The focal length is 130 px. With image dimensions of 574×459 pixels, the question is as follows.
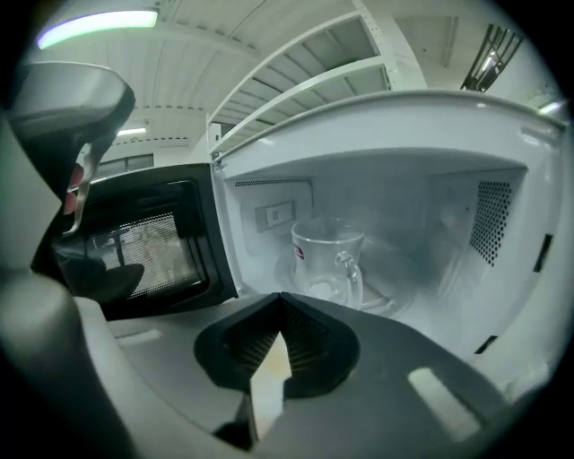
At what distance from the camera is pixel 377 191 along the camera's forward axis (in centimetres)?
26.9

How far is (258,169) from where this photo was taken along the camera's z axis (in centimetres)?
13.0

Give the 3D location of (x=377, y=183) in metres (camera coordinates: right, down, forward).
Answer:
(0.205, -0.098, 0.263)

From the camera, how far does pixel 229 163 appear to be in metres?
0.156

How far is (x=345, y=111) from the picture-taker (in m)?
0.061

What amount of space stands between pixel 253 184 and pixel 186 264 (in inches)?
6.75

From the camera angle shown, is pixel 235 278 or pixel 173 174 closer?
pixel 173 174

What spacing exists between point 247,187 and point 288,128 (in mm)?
140

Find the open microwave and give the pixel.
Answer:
(448, 135)

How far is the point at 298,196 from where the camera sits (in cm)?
35.2

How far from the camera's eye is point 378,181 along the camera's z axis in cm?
25.9

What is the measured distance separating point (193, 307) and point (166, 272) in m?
0.074

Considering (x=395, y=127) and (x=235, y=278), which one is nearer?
(x=395, y=127)

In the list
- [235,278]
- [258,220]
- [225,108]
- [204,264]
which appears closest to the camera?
[204,264]

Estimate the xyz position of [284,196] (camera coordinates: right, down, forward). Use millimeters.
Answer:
(-2, -72, 319)

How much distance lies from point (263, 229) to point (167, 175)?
0.648 ft

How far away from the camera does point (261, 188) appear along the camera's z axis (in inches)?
9.60

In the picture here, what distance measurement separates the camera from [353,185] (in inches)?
11.86
